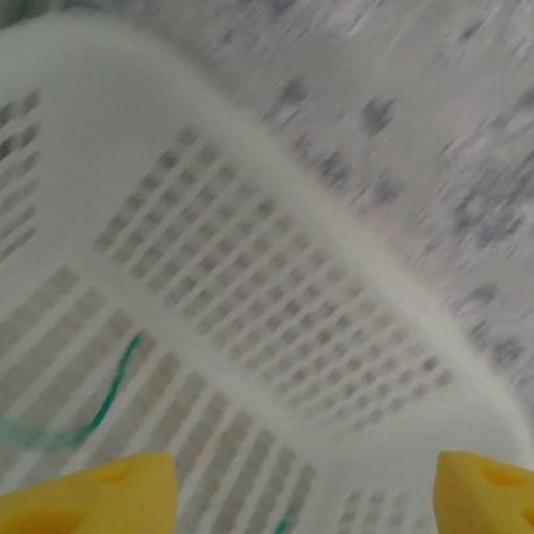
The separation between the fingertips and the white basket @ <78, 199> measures 17.5cm.
